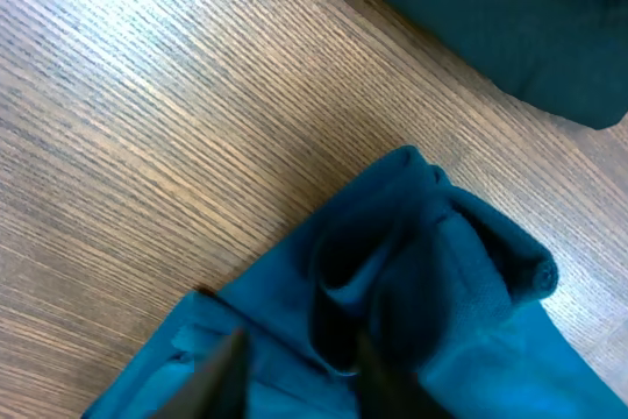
The TCP reaches the cloth at pixel x=576, y=54 after a tool-frame translation of 9.6 centimetres to the right, 6.4 centimetres up and 7.3 centimetres forward.
